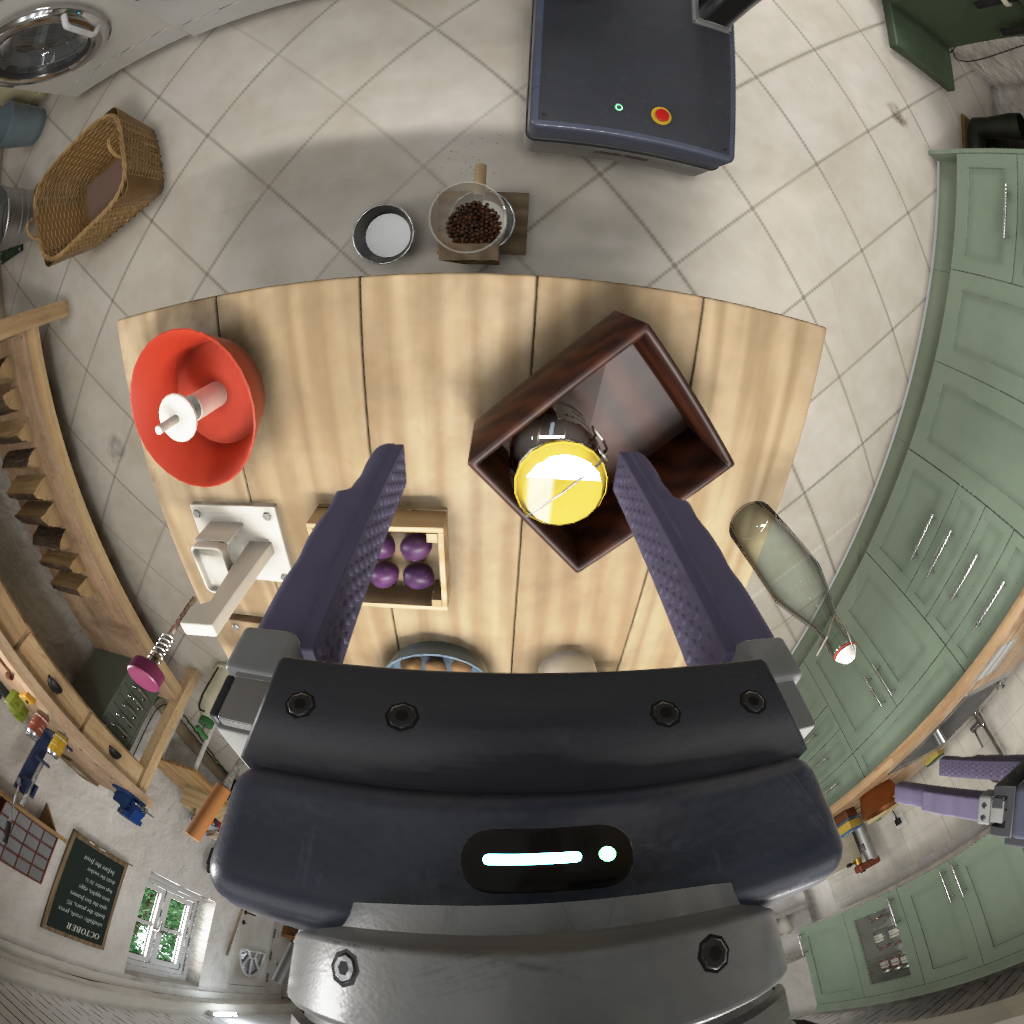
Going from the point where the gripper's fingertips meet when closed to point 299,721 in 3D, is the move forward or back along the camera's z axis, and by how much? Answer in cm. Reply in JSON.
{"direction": "back", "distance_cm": 11.6}

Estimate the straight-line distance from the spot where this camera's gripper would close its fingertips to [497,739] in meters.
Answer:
0.124

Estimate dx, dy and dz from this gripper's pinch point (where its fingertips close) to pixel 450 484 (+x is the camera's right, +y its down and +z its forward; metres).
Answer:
(-0.073, -0.016, 0.358)

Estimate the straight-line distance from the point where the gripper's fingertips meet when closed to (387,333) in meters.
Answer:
0.339

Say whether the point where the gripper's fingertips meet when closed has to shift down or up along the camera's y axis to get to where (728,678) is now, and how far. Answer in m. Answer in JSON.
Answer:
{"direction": "down", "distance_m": 0.044}

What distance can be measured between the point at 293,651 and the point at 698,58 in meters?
1.262

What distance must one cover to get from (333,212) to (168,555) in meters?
1.580

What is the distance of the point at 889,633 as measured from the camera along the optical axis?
1.261 meters

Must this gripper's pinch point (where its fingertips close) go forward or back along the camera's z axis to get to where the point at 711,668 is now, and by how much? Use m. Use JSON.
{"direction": "back", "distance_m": 0.104}

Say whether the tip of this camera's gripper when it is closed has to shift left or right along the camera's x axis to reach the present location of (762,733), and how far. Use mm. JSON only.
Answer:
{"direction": "right", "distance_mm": 37}

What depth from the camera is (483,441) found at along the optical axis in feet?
1.323

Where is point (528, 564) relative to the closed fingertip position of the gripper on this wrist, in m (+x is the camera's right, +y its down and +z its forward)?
(0.022, 0.088, 0.423)

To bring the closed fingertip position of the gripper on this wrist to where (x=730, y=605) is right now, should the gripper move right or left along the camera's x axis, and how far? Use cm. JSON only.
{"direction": "right", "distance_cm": 4.9}

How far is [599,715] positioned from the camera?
5.6 cm

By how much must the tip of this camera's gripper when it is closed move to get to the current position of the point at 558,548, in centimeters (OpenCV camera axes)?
(4.7, 5.4, 27.5)

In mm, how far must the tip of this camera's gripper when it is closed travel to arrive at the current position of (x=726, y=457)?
308

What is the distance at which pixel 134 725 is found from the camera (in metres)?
1.480

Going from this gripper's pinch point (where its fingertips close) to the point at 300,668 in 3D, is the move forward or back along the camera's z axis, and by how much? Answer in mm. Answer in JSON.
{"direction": "back", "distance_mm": 108}

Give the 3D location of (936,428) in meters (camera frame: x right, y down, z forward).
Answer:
(1.533, -0.302, 1.052)

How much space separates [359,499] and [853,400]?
1.790 metres
